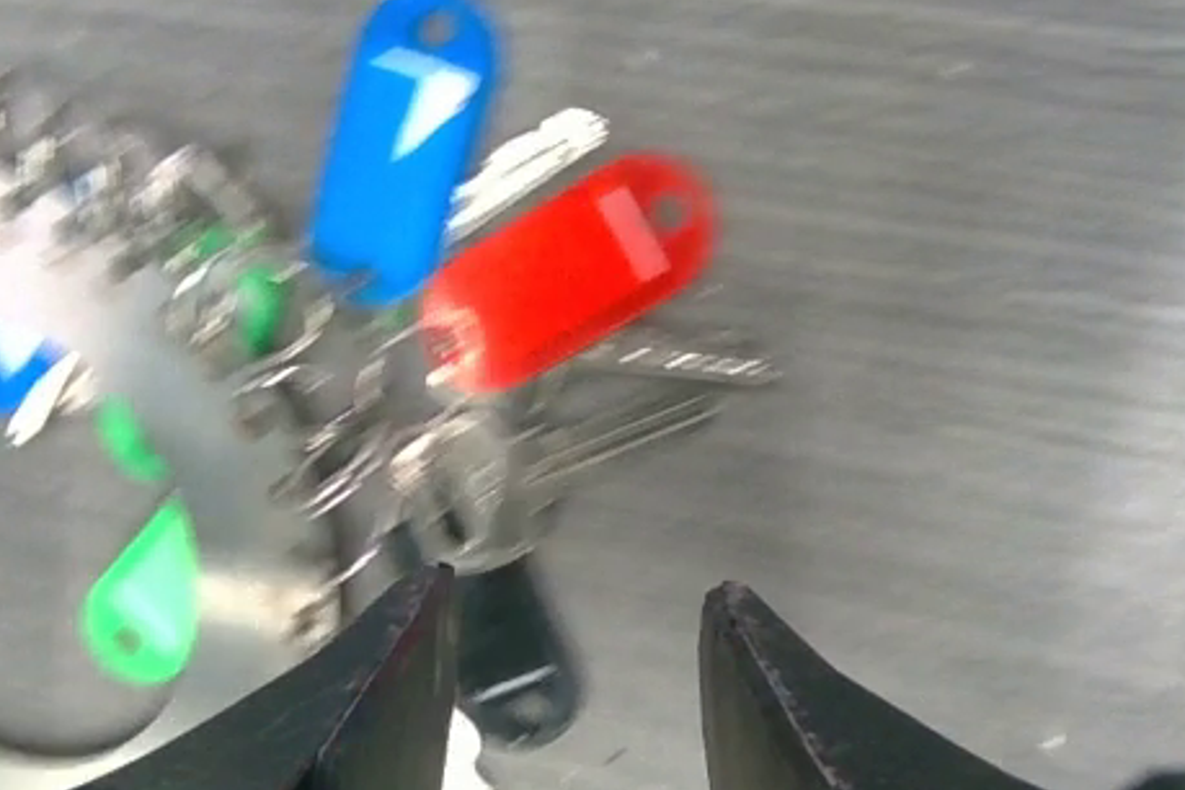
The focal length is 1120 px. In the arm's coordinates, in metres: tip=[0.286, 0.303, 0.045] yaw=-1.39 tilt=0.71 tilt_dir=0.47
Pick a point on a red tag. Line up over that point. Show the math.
Red tag: pixel (566, 274)
Spot straight below the gripper: (625, 541)
Error right in the picture ≈ -0.007 m
Error up in the picture ≈ 0.043 m
Picture right, in the arm's axes = (cos(yaw), sin(yaw)) = (cos(-1.39), sin(-1.39)) = (0.180, -0.984)
Picture up, in the arm's axes = (-sin(yaw), cos(yaw)) = (0.984, 0.180)
Move = error right × picture right + error up × picture up = -0.007 × (0.180, -0.984) + 0.043 × (0.984, 0.180) = (0.041, 0.015) m
Goal = tip + move = (0.286, 0.303) + (0.041, 0.015) = (0.327, 0.318) m
Length of the move = √(0.041² + 0.015²) = 0.044 m
Lined up before the move (within 0.02 m)? 0.044 ≥ 0.02, so no
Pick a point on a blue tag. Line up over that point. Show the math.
Blue tag: pixel (414, 99)
Spot straight below the gripper: (625, 541)
Error right in the picture ≈ -0.031 m
Error up in the picture ≈ 0.069 m
Picture right, in the arm's axes = (cos(yaw), sin(yaw)) = (cos(-1.39), sin(-1.39)) = (0.180, -0.984)
Picture up, in the arm's axes = (-sin(yaw), cos(yaw)) = (0.984, 0.180)
Move = error right × picture right + error up × picture up = -0.031 × (0.180, -0.984) + 0.069 × (0.984, 0.180) = (0.062, 0.043) m
Goal = tip + move = (0.286, 0.303) + (0.062, 0.043) = (0.348, 0.346) m
Length of the move = √(0.062² + 0.043²) = 0.075 m
Lined up before the move (within 0.02 m)? 0.075 ≥ 0.02, so no
